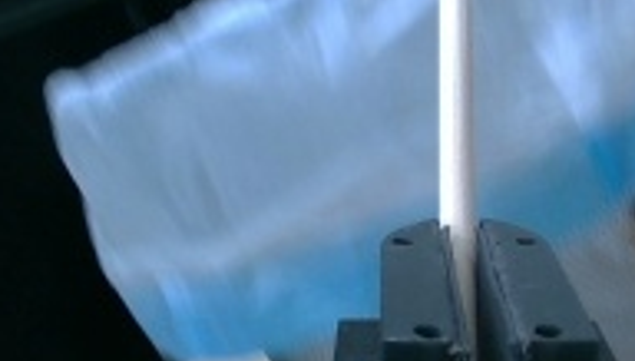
Distance, the spot at (x=507, y=200) to the spot at (x=219, y=110)? I need it in centimeters. Reply in plain English.
Answer: Around 8.4 cm, point to point.
Is distance camera to the spot at (x=219, y=110) smaller than 47 cm? True or false?
Answer: true
Next, the distance between the spot at (x=140, y=38) and the spot at (x=163, y=21). I need it in centimeters. Reply in plain English.
Answer: They're about 6.4 cm apart.
